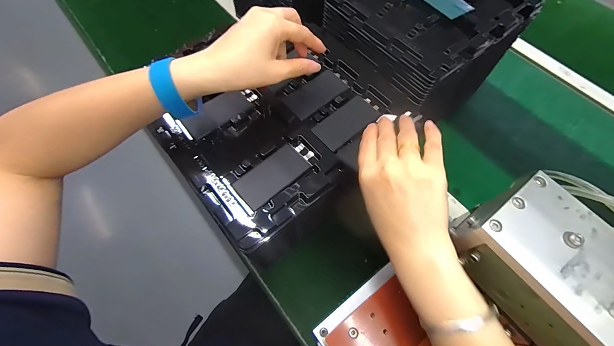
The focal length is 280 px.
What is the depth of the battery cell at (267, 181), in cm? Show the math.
Opposite edges: (242, 199), (301, 155)
Real size ~ 8.4 cm
Apparent size = sqrt((301 - 242)**2 + (199 - 155)**2) = 74 px
Distance from the camera = focal length * real size / apparent size = 280 * 8.4 / 74 = 31.8 cm
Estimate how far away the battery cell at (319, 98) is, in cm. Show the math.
Opposite edges: (291, 110), (338, 77)
Real size ~ 7.7 cm
Apparent size = sqrt((338 - 291)**2 + (110 - 77)**2) = 57 px
Distance from the camera = focal length * real size / apparent size = 280 * 7.7 / 57 = 37.8 cm
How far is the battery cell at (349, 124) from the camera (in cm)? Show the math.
Opposite edges: (321, 142), (369, 104)
Real size ~ 7.6 cm
Apparent size = sqrt((369 - 321)**2 + (142 - 104)**2) = 61 px
Distance from the camera = focal length * real size / apparent size = 280 * 7.6 / 61 = 34.9 cm
